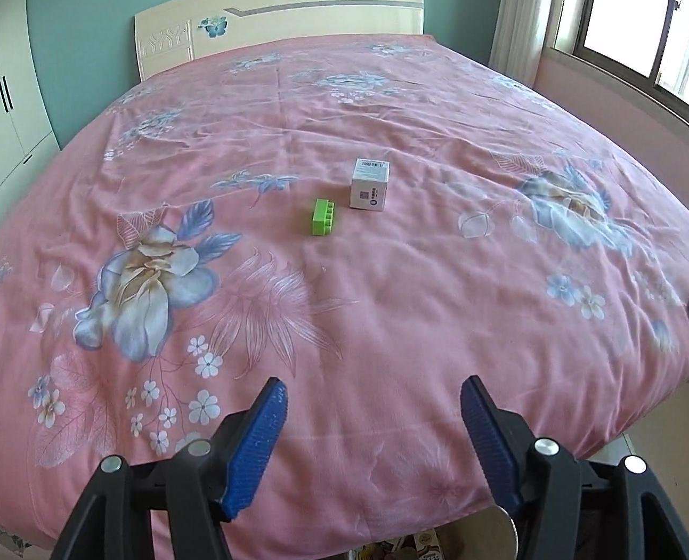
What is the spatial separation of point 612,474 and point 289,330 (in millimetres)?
258

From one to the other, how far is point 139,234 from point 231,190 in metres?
0.147

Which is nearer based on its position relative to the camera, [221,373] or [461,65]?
[221,373]

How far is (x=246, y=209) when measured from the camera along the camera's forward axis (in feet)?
1.324

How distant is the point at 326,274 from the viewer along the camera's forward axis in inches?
12.84

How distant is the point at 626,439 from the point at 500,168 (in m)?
0.869

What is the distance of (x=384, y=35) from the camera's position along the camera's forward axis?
1.559 m

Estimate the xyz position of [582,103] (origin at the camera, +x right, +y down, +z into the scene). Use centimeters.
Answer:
(123.8, -99.5, 121.4)

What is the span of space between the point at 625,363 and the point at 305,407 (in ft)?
1.074

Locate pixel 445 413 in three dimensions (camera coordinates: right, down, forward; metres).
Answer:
(0.076, 0.101, 0.226)

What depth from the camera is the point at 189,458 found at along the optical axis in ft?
0.225

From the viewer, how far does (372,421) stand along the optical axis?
224 mm

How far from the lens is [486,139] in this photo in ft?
1.795

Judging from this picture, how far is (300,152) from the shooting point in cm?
50.6

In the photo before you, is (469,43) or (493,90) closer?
(493,90)

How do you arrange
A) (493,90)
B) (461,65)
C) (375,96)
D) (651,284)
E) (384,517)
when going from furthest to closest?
(461,65) → (493,90) → (375,96) → (651,284) → (384,517)

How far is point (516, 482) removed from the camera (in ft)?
0.196

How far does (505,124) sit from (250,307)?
662mm

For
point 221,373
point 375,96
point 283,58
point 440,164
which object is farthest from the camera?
point 283,58

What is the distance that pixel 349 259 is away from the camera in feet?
1.113

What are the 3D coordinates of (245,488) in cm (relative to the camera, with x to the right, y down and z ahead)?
(-2.8, 5.5, 7.2)

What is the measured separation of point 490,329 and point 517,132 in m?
0.531

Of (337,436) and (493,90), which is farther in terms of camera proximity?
(493,90)
